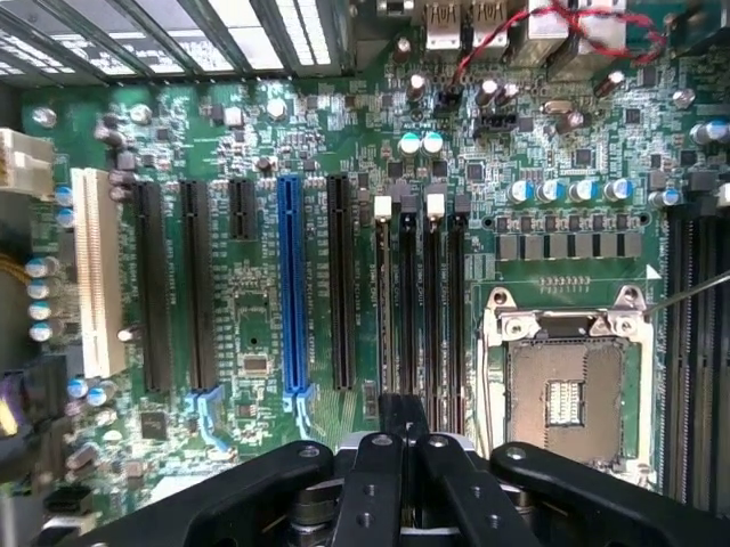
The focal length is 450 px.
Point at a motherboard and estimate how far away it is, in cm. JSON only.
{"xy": [269, 255], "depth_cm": 19.5}
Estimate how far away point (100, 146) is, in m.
0.192
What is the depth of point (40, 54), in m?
0.162
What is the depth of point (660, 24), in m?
0.180
